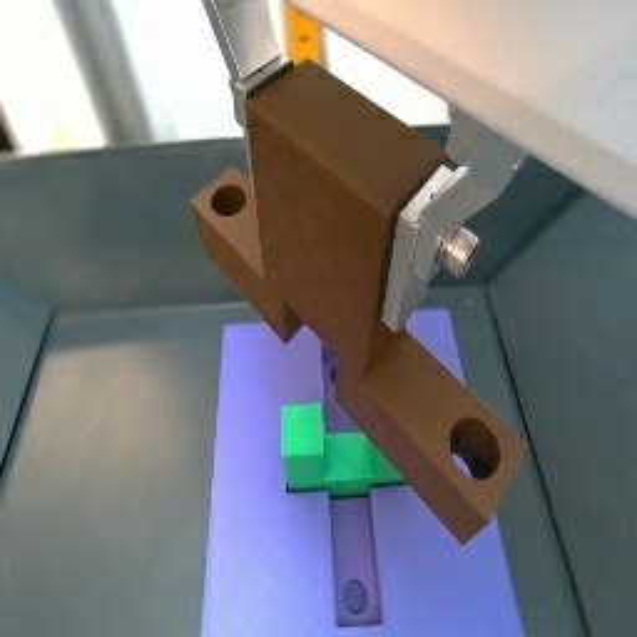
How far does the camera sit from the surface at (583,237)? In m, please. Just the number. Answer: 0.388
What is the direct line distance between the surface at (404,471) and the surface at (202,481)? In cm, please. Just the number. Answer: 26.5
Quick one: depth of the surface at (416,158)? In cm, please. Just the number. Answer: 11.4
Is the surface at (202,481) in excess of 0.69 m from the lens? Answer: no
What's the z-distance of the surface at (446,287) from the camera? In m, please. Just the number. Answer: 0.476
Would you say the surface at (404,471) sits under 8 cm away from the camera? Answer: no
